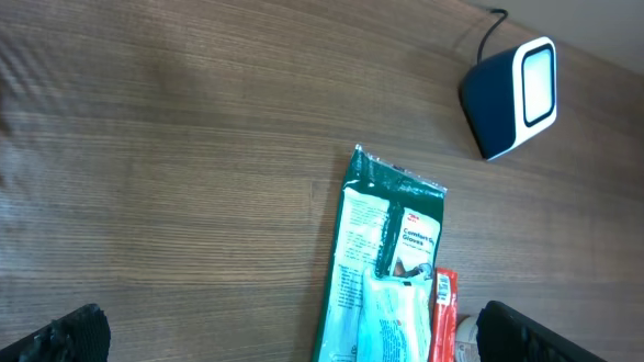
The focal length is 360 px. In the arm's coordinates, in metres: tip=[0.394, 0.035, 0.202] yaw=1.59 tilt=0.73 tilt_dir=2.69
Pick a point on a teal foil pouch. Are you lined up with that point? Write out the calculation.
Teal foil pouch: pixel (392, 202)
Where the gripper would land if lowered straight down: (191, 282)
Gap right in the image ≈ 0.197 m
Gap up in the image ≈ 0.081 m
Image right, in the arm's axes = (cos(yaw), sin(yaw)) = (cos(1.59), sin(1.59)) = (-0.019, 1.000)
Image up, in the arm's axes = (-sin(yaw), cos(yaw)) = (-1.000, -0.019)
Move = gap right × image right + gap up × image up = 0.197 × (-0.019, 1.000) + 0.081 × (-1.000, -0.019) = (-0.085, 0.195) m
Target = tip + move = (0.394, 0.035) + (-0.085, 0.195) = (0.309, 0.230) m
Length of the move = √((-0.085)² + 0.195²) = 0.213 m
Lined up (within 0.02 m)? 0.213 ≥ 0.02, so no
